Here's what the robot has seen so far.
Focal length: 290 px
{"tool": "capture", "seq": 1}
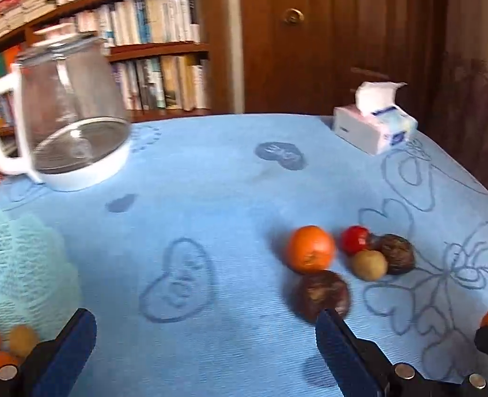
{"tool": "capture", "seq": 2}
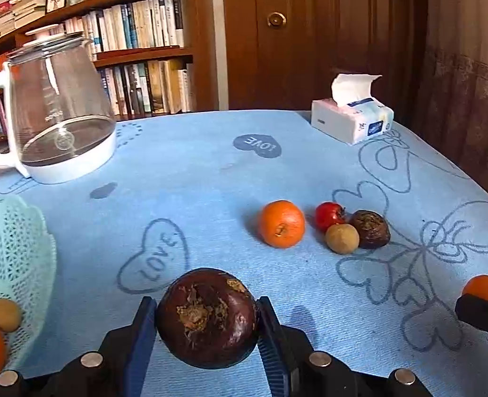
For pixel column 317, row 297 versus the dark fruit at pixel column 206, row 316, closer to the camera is the dark fruit at pixel column 206, row 316.
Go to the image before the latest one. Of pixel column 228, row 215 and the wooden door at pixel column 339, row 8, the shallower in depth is pixel column 228, row 215.
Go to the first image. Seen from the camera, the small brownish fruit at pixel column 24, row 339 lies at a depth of 0.139 meters.
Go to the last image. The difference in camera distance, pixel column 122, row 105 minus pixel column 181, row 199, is 0.797 meters.
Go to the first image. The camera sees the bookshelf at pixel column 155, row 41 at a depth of 0.930 meters.
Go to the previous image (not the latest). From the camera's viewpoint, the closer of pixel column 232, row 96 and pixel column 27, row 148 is pixel column 27, row 148.
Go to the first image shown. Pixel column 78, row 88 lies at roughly 0.279 meters from the camera.
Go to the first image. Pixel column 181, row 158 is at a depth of 0.373 meters.
